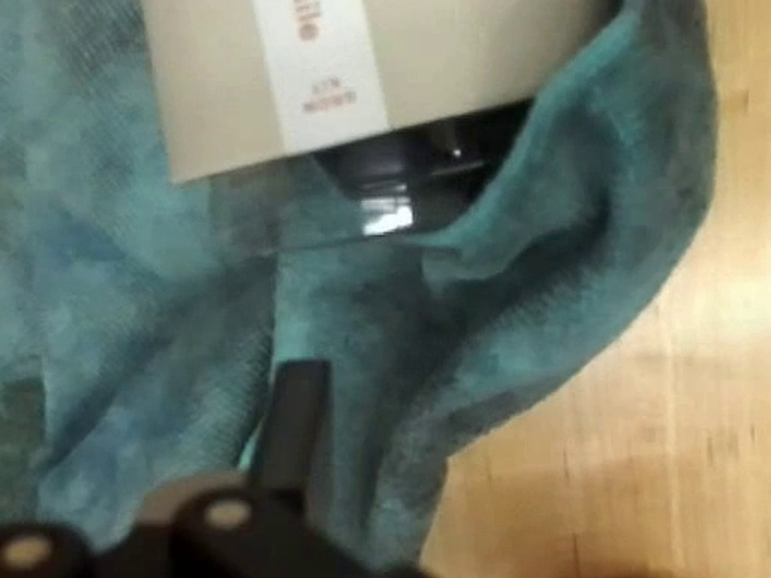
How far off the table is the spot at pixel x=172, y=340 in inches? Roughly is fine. 1 inch
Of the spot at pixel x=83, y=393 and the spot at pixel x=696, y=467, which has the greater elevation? The spot at pixel x=83, y=393
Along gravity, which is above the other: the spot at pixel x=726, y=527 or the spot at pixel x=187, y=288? The spot at pixel x=187, y=288
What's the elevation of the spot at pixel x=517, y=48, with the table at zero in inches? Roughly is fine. 3 inches
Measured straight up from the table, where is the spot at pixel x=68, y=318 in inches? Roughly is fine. 1 inch
